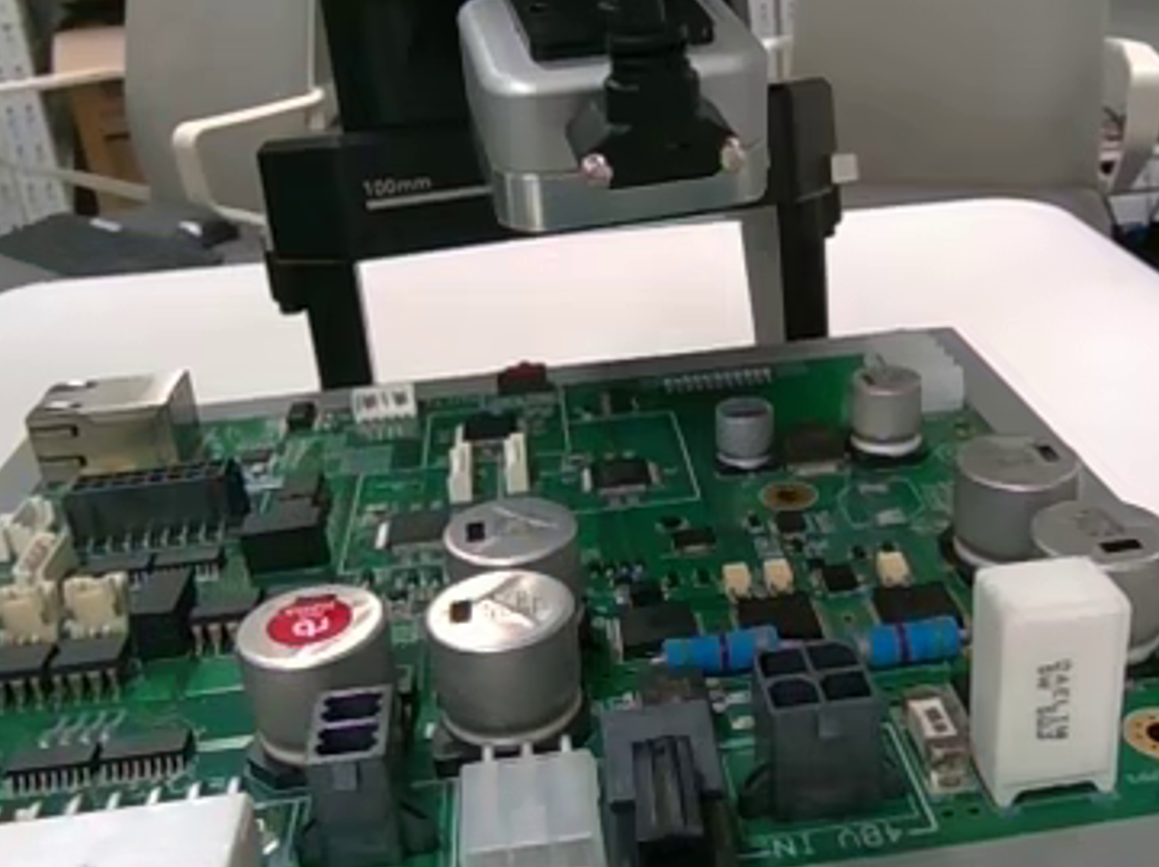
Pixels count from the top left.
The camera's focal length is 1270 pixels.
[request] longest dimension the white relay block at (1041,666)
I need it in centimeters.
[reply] 2.5 cm
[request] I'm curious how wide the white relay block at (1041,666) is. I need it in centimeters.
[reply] 1.7 cm
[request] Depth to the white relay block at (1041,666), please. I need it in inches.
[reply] 5.2 in
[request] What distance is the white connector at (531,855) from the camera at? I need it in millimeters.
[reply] 125 mm
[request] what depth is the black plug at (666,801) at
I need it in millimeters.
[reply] 124 mm
